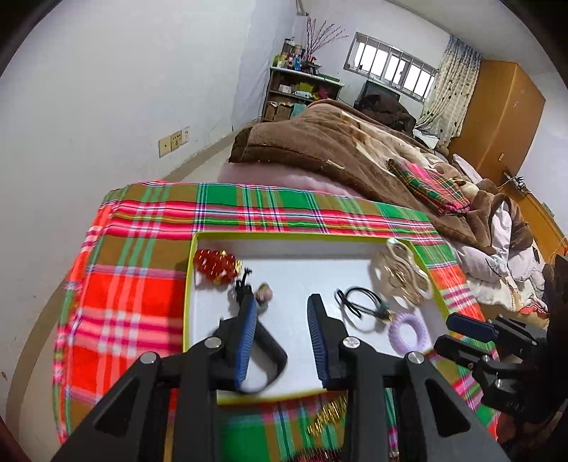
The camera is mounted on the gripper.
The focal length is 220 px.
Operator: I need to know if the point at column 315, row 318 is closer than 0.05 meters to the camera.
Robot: Nope.
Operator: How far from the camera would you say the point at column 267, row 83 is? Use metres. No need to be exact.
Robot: 1.72
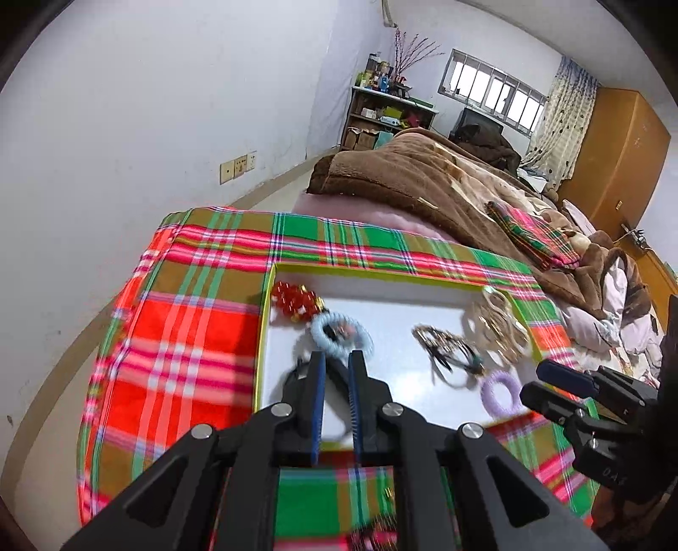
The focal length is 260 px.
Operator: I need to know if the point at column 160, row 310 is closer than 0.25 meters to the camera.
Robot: Yep.
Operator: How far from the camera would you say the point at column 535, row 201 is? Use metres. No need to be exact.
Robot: 1.20
